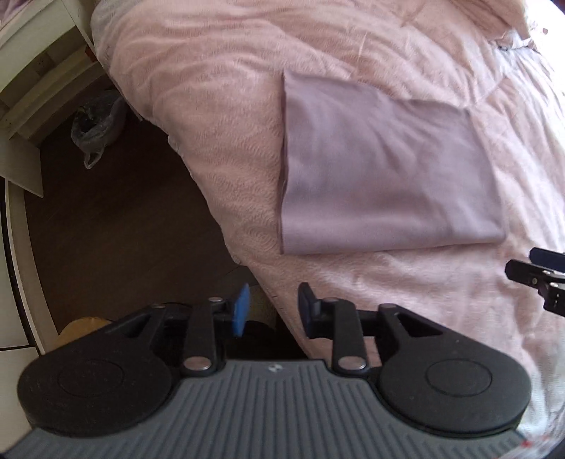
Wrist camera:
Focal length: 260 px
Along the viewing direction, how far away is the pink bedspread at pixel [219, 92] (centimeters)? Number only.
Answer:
23.6
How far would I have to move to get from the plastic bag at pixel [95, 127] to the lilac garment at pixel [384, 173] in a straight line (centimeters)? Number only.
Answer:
96.9
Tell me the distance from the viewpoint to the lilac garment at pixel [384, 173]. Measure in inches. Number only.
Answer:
8.7
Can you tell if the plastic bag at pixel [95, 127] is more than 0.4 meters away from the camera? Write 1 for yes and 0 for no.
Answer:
1
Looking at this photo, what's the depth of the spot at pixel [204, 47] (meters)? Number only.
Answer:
0.255
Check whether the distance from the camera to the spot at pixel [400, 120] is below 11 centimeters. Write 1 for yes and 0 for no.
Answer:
0
